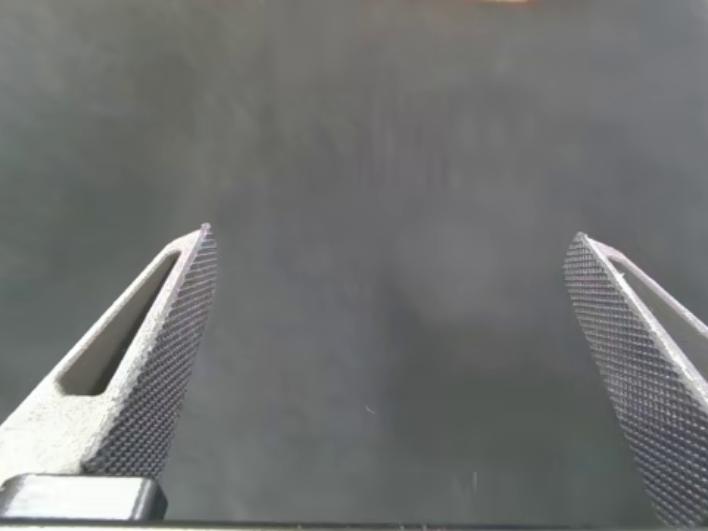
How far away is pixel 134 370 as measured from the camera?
89mm

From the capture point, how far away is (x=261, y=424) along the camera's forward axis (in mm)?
212

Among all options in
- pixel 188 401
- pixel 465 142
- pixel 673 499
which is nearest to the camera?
pixel 673 499

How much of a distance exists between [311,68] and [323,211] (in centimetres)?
10.6

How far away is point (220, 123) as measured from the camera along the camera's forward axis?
28.3 cm

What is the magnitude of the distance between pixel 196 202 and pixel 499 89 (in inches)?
7.74

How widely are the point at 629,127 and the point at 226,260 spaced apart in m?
0.251

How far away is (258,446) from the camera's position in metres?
0.208

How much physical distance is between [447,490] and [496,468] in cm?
2.4

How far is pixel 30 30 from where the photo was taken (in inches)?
12.16

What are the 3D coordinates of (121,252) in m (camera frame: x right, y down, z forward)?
(-0.119, -0.006, 0.245)

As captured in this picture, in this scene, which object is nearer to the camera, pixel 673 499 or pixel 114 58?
pixel 673 499

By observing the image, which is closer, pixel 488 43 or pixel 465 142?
pixel 465 142

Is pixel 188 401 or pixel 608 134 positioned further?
pixel 608 134

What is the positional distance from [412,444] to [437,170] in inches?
5.85

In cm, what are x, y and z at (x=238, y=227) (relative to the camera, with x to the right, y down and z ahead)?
(-6.1, -2.0, 25.3)

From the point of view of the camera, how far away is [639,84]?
30.6 cm

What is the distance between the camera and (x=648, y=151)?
0.283 meters

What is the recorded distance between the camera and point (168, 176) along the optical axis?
0.266 meters

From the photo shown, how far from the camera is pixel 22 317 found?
22.9 centimetres

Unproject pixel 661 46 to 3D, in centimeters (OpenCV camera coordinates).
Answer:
(20.9, -14.9, 32.3)

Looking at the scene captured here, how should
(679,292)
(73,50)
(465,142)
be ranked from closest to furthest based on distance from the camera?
(679,292) < (465,142) < (73,50)

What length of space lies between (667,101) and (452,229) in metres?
0.174
